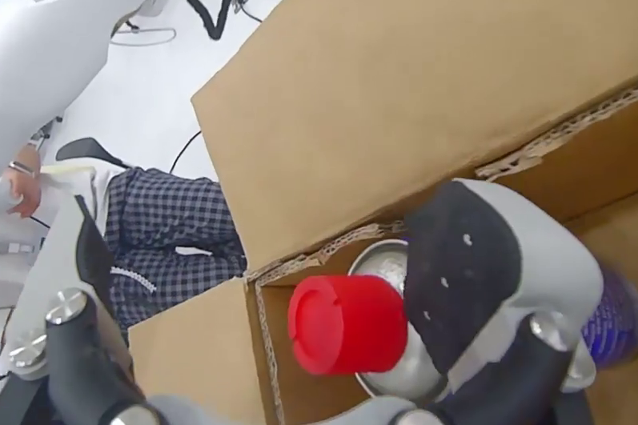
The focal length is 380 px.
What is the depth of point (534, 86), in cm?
12.6
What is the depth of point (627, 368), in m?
0.203
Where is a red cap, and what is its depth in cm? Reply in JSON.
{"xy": [347, 322], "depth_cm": 11.8}
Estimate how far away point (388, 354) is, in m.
0.121
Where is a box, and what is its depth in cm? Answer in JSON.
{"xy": [525, 21], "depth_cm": 12.7}
